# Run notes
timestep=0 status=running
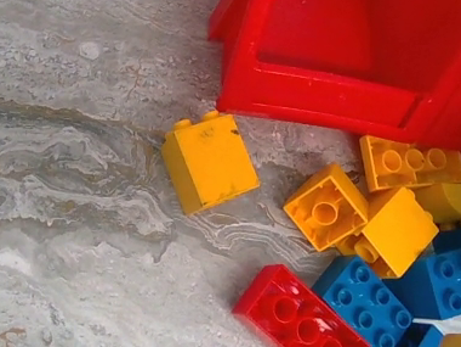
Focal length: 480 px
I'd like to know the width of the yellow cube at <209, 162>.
about 4.1cm
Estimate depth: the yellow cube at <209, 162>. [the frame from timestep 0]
about 22.6cm
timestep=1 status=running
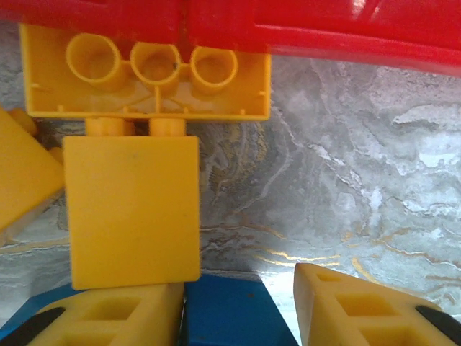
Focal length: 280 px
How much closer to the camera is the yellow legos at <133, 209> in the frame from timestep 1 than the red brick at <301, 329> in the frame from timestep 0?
17.1cm
